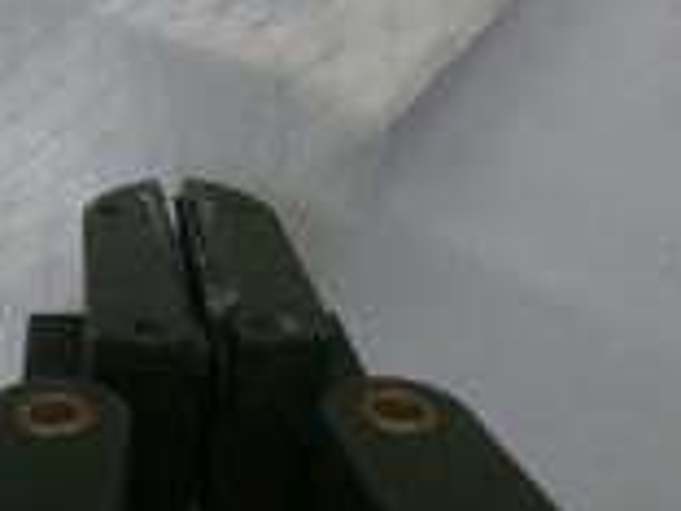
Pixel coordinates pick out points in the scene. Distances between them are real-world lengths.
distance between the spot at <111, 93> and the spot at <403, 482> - 0.08 metres.
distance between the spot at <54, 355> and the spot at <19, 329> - 0.04 metres.
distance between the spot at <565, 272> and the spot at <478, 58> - 0.03 metres.
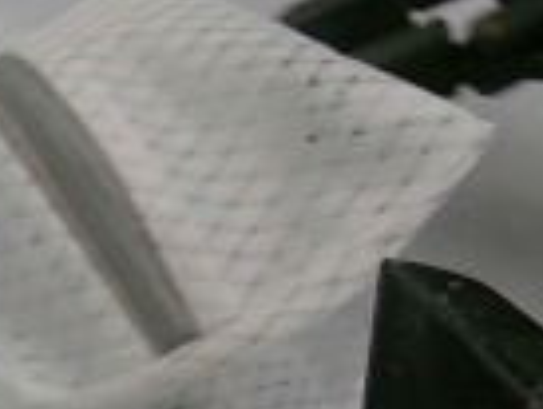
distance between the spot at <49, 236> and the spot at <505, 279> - 0.19 metres.
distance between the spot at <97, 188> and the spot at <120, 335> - 0.03 metres.
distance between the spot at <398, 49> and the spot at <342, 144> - 0.06 metres.
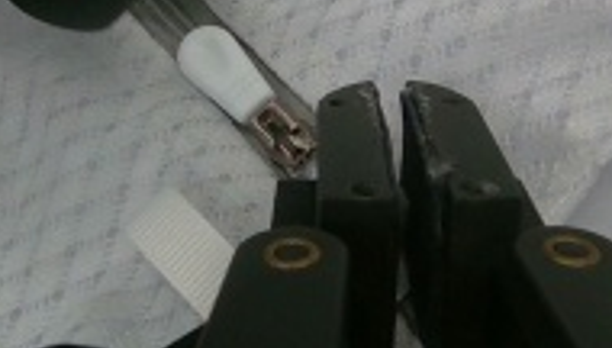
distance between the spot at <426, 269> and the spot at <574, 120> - 0.05 metres.
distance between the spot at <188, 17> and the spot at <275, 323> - 0.08 metres.
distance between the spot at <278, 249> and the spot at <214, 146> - 0.05 metres.
